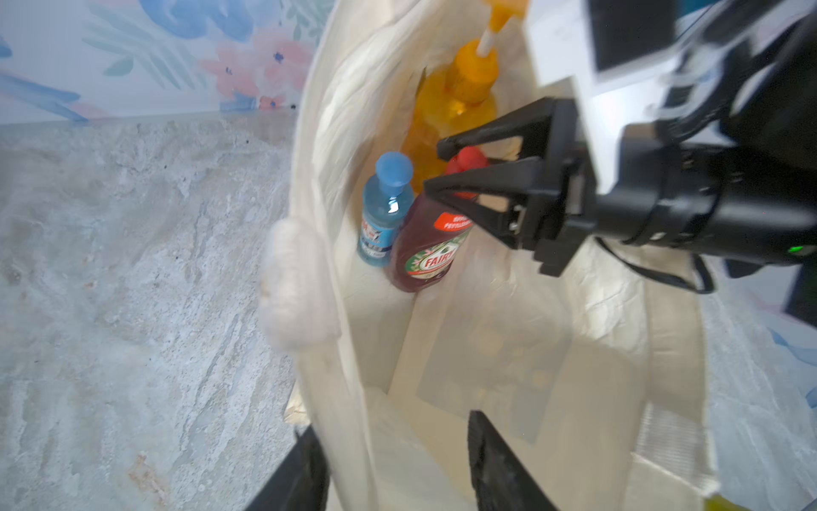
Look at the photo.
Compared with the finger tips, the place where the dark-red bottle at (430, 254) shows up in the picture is higher.
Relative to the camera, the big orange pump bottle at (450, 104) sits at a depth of 23.2 centimeters.
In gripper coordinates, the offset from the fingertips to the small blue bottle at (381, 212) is 2.0 centimeters to the left, 0.6 centimeters up and 19.3 centimeters forward.
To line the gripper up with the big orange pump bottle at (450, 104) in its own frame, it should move 3.9 centimeters to the right and 8.9 centimeters up.
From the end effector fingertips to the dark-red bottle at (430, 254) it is 18.4 centimeters.
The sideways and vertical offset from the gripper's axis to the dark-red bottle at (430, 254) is 2.6 centimeters to the right and 2.9 centimeters down.
